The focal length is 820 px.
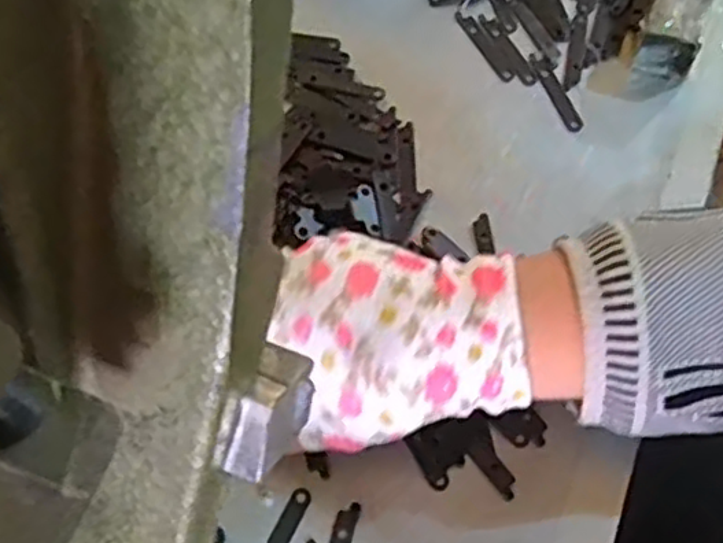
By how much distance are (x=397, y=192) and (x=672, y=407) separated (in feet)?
0.585

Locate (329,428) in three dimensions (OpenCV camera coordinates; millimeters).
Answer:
(-12, 60, 312)

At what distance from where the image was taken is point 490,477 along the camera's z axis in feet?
1.168

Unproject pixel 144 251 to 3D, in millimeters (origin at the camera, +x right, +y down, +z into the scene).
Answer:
(-37, -3, 143)

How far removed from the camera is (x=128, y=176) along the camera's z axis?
137mm

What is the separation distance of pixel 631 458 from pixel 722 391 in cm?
6.4

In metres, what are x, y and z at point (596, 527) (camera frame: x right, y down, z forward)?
(0.100, 0.109, 0.342)

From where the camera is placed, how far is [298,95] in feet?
1.483

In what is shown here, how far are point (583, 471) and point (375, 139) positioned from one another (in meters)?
0.197

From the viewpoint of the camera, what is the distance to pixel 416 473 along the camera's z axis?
0.360 meters

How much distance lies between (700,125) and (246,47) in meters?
0.364

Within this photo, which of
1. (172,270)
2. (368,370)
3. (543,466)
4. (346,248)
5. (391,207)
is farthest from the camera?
(391,207)

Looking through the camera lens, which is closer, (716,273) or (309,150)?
(716,273)

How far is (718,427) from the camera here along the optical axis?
0.312 meters

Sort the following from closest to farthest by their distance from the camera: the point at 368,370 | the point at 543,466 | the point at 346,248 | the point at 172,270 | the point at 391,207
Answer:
the point at 172,270 → the point at 368,370 → the point at 346,248 → the point at 543,466 → the point at 391,207

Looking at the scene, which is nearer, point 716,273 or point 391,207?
point 716,273

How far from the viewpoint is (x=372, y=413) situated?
0.983 ft

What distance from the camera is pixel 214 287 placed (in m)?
0.141

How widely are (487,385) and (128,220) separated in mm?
186

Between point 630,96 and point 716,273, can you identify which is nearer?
point 716,273

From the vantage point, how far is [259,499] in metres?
0.358

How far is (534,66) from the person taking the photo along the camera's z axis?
1.490ft

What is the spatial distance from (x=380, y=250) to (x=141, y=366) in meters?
0.181
